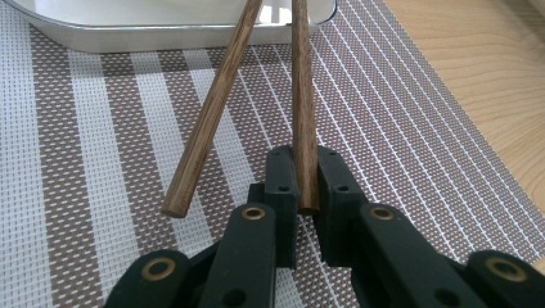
**what is distance of point column 203, row 213 to the camera
Use cm. A rough figure will do.**
roughly 10 cm

**Along the viewing direction, how far away is point column 143, row 199? Use cm. A rough figure will do.**
roughly 10 cm

**Please report the distance between the lens and point column 370, row 75. Use cm. A rough figure will do.**
roughly 17 cm

**I need to know if point column 112, row 218 is closer than 6 cm to the camera.**
no

**How far is point column 163, row 99 located from point column 370, row 75? Use cm. A rough figure will do.**
roughly 12 cm

**Estimate the distance from the camera to point column 160, row 121. Use cm. A rough figure will do.**
roughly 11 cm

**From this vantage point, how far off is point column 163, row 99? Use cm. A rough figure will do.**
roughly 12 cm

**Can you tell how far point column 91, row 37 is from the camera? Use cm. A rough figure will do.**
roughly 11 cm

